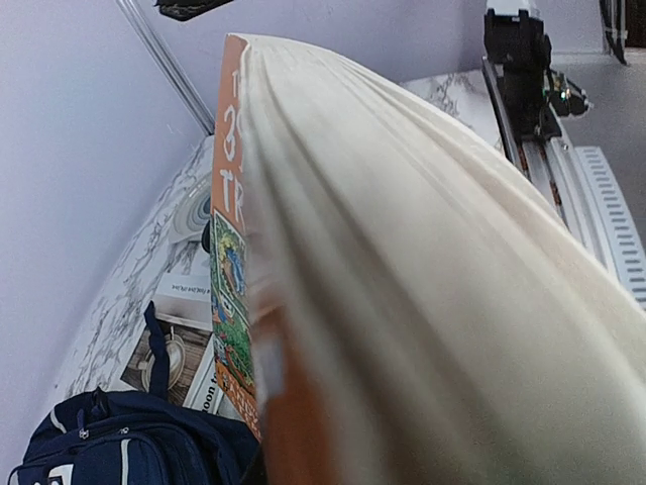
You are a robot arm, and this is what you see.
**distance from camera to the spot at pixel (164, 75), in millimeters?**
About 743 millimeters.

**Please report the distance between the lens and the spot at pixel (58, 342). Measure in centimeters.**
About 49.5 centimeters.

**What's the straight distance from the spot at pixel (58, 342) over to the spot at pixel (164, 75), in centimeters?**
About 68.7 centimeters.

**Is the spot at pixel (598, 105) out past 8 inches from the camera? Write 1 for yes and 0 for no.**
1

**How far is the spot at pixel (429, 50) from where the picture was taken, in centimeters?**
About 59.5 centimeters.

